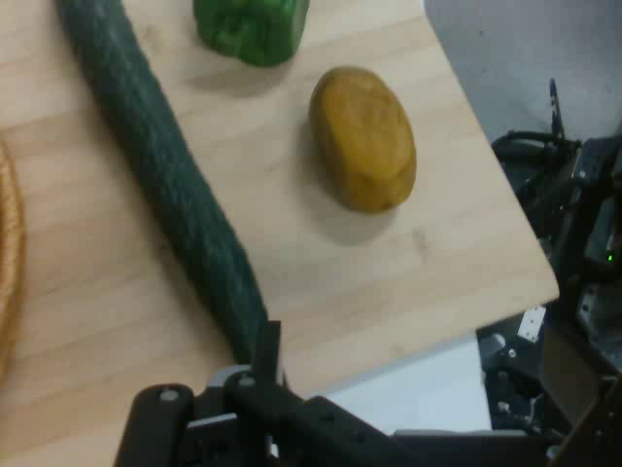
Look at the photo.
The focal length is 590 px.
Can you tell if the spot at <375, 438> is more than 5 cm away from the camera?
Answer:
yes
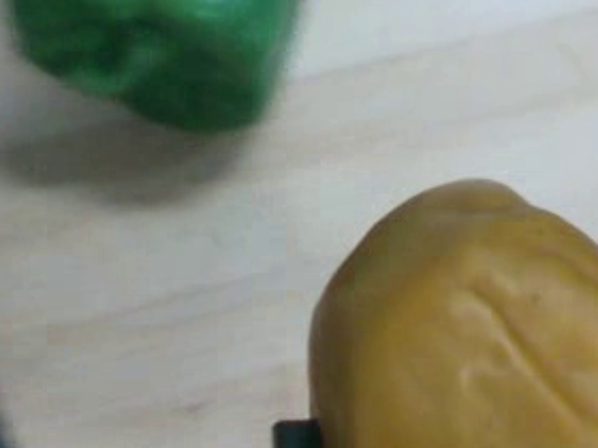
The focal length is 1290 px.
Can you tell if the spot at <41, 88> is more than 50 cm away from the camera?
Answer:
no
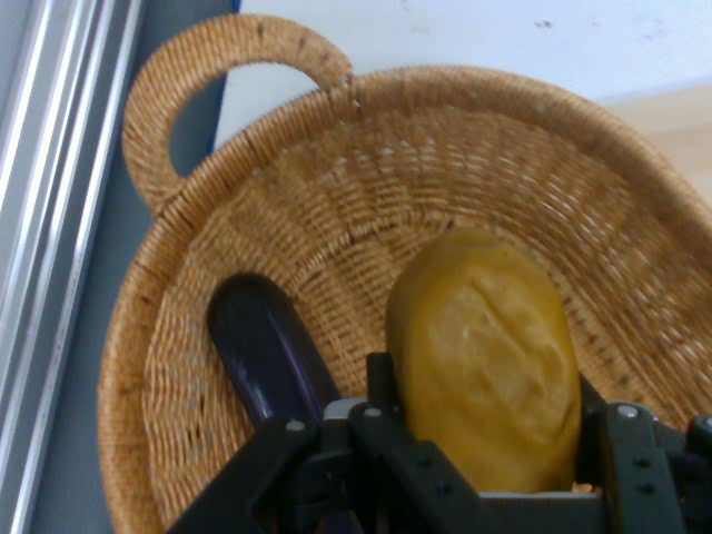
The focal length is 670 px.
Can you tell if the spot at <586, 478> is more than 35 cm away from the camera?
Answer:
no
